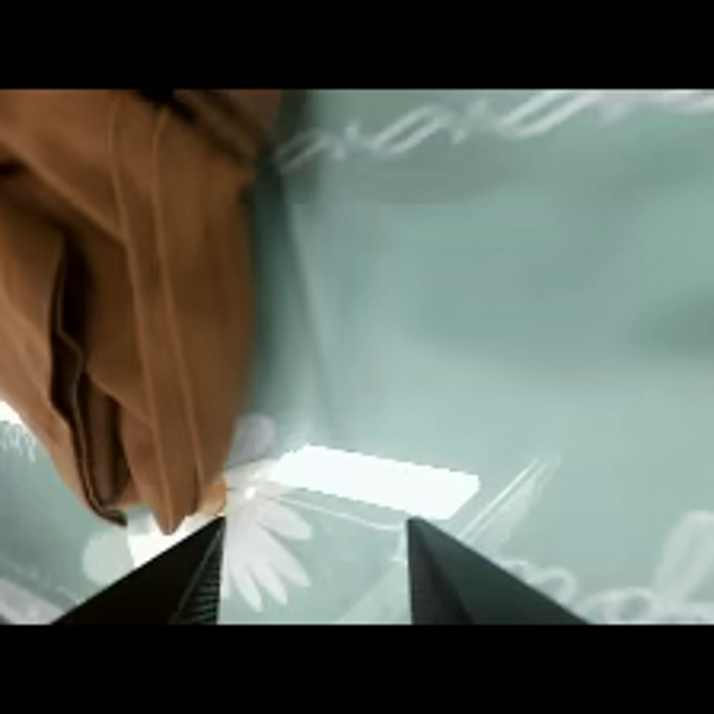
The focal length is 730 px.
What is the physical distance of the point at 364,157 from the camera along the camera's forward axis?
0.185m

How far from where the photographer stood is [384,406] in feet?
0.714

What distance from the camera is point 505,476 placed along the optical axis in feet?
0.652

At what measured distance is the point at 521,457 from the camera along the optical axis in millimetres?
193

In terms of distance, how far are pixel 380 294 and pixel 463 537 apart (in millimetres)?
78

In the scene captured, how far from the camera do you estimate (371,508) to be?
242mm

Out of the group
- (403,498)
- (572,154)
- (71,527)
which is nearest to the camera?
(572,154)

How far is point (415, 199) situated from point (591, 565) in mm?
106

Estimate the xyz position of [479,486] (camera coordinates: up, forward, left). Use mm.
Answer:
(-25, 206, -48)

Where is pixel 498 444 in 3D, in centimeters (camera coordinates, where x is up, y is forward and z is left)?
(-1.3, 19.5, -5.0)

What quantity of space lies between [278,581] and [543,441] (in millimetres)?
149

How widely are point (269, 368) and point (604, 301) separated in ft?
0.382

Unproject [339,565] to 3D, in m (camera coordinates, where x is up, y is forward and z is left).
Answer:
(-0.062, 0.267, -0.011)

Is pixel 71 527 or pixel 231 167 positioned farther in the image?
pixel 71 527

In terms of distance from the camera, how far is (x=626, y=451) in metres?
0.171

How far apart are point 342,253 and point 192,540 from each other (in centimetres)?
8.8

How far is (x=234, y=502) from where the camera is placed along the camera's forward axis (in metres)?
0.295

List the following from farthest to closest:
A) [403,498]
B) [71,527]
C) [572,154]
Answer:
[71,527]
[403,498]
[572,154]

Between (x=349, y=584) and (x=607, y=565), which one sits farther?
(x=349, y=584)

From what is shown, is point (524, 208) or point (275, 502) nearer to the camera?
point (524, 208)

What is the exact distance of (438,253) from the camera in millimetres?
182

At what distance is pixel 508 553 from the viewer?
21.0 cm

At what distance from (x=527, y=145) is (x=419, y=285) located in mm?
45
